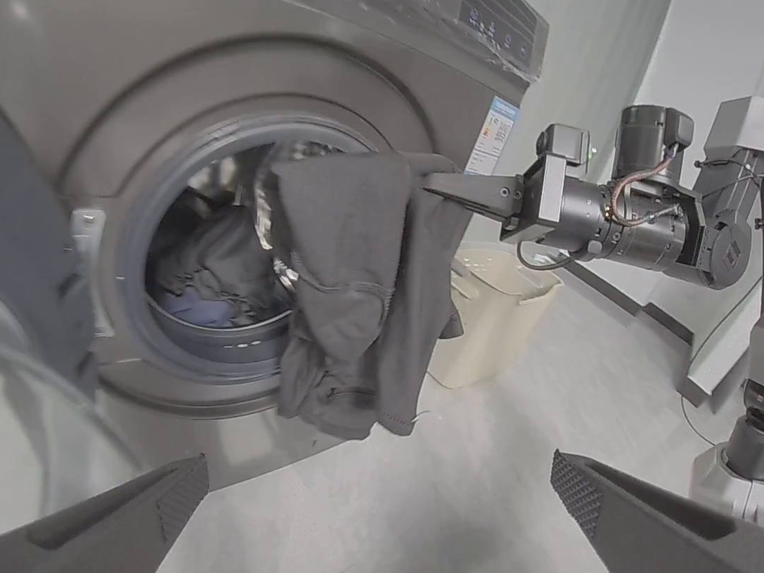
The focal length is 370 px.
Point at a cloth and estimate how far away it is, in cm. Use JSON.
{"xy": [370, 242], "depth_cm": 25.9}
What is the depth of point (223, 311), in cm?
49.9
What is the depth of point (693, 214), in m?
0.237
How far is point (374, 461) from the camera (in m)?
0.735
